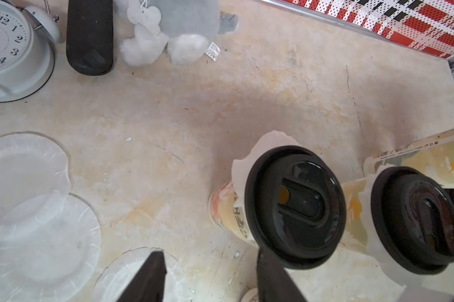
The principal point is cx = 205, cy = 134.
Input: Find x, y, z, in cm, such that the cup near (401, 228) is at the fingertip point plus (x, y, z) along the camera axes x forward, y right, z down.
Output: [9.5, 16.2, 2.4]
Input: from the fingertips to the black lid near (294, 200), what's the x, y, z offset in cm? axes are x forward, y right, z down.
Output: [7.6, 6.4, -0.4]
